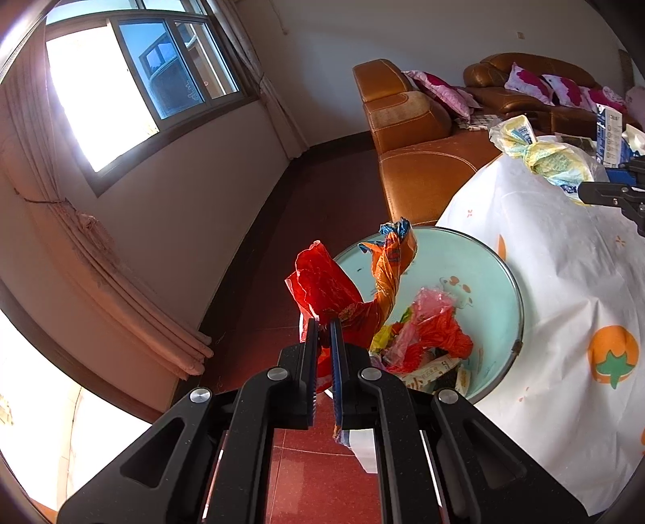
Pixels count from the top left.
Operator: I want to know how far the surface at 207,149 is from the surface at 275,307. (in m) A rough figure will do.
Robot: 1.02
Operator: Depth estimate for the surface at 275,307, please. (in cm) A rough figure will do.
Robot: 117
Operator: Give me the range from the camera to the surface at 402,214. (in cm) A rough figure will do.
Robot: 80
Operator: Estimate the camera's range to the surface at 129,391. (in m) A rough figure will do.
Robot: 0.60
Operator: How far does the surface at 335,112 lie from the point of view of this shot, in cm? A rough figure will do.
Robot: 223
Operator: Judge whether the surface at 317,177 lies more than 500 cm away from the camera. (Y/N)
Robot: N
